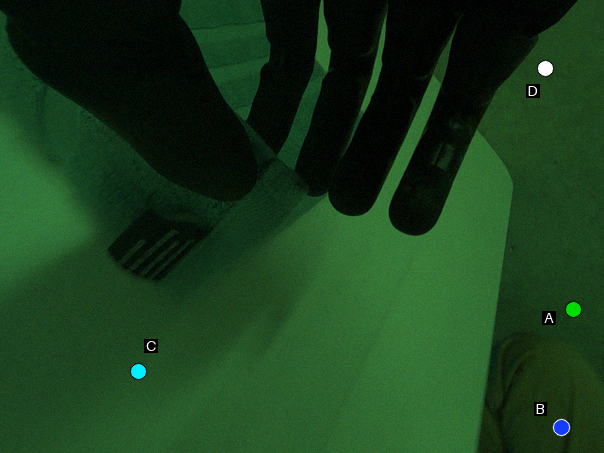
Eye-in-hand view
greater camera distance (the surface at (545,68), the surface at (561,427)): The surface at (545,68)
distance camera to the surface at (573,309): 0.774m
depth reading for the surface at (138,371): 0.167m
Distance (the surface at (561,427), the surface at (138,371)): 0.541m
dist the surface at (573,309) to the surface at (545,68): 0.499m
